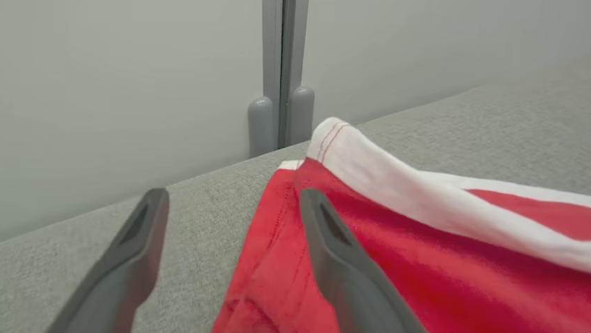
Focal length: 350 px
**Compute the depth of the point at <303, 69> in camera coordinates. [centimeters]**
Depth: 49.6 centimeters.

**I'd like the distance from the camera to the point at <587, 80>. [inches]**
Looks like 12.9 inches.

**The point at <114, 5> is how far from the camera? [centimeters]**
Looks like 32.8 centimeters.

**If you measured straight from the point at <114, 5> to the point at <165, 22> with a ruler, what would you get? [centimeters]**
Roughly 5.4 centimeters.

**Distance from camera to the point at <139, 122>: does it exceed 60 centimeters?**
nope

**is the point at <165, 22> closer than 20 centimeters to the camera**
nope

